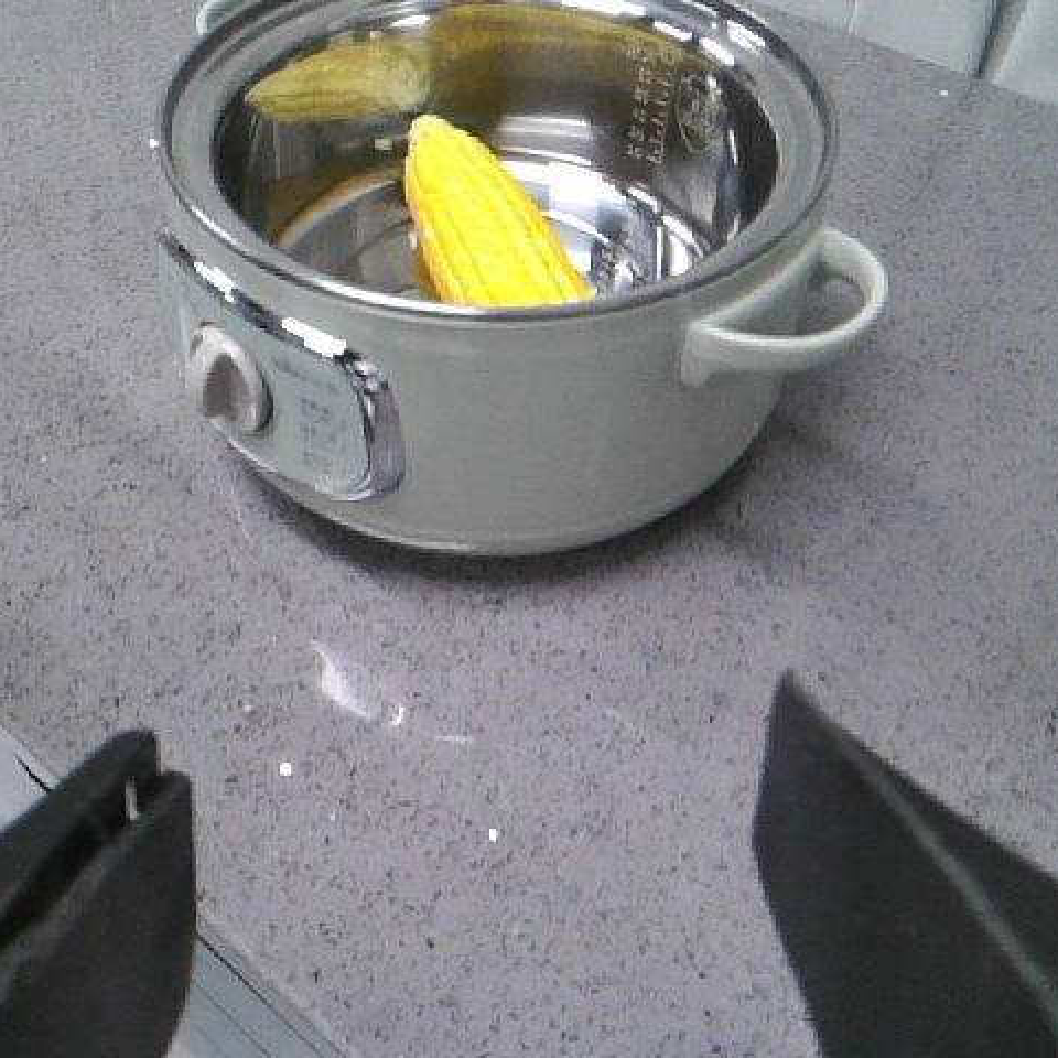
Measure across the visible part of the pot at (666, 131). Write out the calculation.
Actual size ~ 23.9 cm
Edges: (162, 276), (884, 276)
Size in the image = 884 - 162 = 722 px
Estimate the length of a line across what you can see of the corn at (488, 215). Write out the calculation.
Actual size ~ 4.7 cm
Edges: (423, 259), (525, 192)
Size in the image = sqrt((525 - 423)**2 + (259 - 192)**2) = 122 px
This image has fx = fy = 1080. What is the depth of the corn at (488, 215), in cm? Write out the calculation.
Distance from the camera = focal length * actual size / size in the image = 1080 * 4.7 / 122 = 41.6 cm
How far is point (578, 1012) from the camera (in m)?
0.319
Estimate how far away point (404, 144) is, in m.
0.483
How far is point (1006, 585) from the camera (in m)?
0.417
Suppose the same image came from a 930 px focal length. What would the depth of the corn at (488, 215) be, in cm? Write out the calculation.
Distance from the camera = focal length * actual size / size in the image = 930 * 4.7 / 122 = 35.8 cm
